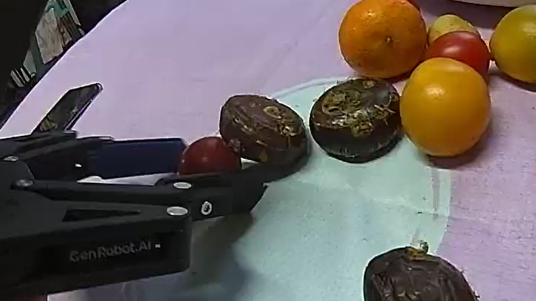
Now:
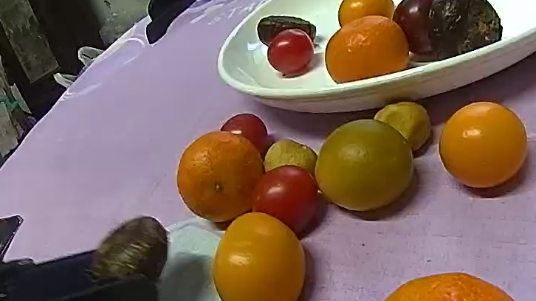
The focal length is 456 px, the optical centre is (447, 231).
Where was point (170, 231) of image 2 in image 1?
[309, 87]
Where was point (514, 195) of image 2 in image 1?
out of view
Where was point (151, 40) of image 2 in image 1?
out of view
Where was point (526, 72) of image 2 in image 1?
out of view
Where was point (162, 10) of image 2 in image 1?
out of view
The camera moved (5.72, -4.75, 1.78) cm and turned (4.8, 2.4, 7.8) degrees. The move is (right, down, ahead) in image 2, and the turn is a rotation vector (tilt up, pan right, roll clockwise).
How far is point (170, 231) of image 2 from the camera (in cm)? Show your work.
In image 1: (309, 87)
Lens distortion: too large to triangulate
Estimated depth ≈ 21.6 cm
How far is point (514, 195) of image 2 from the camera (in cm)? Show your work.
In image 1: out of view, so can't triangulate
Estimated depth ≈ 18.3 cm
